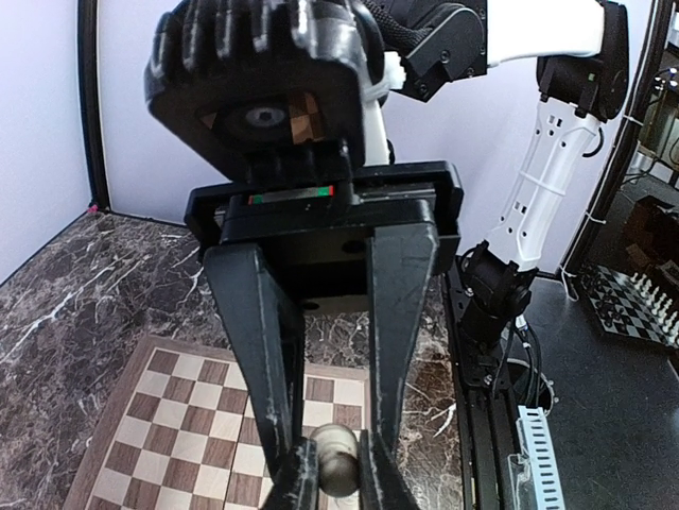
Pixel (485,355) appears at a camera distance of 453mm.
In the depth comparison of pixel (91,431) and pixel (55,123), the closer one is pixel (91,431).
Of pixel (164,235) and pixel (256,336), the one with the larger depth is pixel (164,235).
